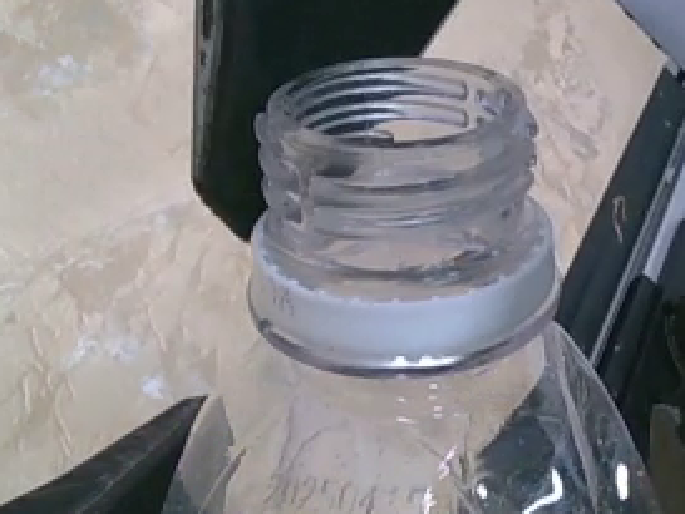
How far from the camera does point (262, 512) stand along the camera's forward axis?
101 millimetres

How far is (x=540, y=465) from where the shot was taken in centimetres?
10.0

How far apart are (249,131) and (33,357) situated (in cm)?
25.0

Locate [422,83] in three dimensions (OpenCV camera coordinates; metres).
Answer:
(0.008, -0.018, 0.100)

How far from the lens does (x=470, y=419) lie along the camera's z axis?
0.098 metres

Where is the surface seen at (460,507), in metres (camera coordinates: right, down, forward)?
(0.012, 0.025, 0.096)

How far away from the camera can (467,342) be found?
0.318 ft

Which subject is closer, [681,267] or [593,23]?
[681,267]

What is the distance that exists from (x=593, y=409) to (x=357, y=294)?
0.034 meters

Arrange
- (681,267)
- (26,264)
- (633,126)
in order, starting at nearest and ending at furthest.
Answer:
1. (26,264)
2. (681,267)
3. (633,126)

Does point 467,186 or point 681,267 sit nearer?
point 467,186

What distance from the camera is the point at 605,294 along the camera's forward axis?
0.505m

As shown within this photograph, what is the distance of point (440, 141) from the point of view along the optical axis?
9.2 cm

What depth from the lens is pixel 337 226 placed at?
95 millimetres

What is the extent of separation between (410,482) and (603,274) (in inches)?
17.21

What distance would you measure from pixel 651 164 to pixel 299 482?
1.753 ft

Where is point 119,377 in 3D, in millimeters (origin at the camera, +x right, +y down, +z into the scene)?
(-74, 41, 346)

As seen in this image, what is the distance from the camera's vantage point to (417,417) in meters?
0.098

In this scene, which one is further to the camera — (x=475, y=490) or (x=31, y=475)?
(x=31, y=475)

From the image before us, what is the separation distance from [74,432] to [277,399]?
0.242m

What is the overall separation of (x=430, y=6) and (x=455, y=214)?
37 millimetres

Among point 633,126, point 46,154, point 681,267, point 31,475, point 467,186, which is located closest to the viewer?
point 467,186

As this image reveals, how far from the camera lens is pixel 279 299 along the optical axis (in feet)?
0.331
